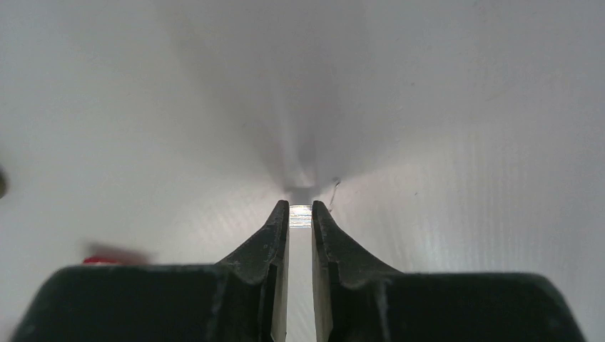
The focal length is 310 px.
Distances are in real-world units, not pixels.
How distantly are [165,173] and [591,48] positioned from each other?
0.649 ft

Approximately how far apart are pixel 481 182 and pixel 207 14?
0.149 meters

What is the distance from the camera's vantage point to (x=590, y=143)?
5.66 inches

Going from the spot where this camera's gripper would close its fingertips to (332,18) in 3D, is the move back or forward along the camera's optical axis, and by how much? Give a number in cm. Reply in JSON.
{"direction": "back", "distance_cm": 2.7}

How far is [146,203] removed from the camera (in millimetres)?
163

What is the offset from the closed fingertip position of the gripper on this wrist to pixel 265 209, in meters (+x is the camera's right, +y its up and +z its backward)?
(-0.019, -0.003, -0.014)

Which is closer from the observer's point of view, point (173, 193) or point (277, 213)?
point (277, 213)

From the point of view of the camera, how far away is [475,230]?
0.167 metres

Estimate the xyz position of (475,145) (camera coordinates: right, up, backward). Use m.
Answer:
(0.081, 0.012, -0.145)

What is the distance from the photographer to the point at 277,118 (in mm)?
141

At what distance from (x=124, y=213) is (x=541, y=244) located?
0.761ft

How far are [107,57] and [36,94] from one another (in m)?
0.040

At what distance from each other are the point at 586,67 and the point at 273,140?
0.453 ft

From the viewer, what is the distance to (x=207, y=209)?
16.4cm

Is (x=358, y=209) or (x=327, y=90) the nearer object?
(x=327, y=90)

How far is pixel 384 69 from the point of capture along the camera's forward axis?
13.1 centimetres

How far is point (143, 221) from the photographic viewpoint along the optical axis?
0.551ft

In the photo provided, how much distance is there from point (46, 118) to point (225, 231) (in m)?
0.101

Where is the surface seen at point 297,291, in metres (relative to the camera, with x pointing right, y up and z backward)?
(-0.005, -0.074, -0.190)

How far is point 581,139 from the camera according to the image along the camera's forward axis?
0.143m

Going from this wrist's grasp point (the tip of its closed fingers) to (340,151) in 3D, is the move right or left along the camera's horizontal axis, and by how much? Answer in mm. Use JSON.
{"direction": "right", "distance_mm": 19}

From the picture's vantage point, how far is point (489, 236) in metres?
0.169

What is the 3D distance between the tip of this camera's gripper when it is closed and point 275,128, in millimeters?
39

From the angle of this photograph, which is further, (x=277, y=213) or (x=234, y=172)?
(x=234, y=172)

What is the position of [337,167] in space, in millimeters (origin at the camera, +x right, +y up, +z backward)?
(16, 2, -152)
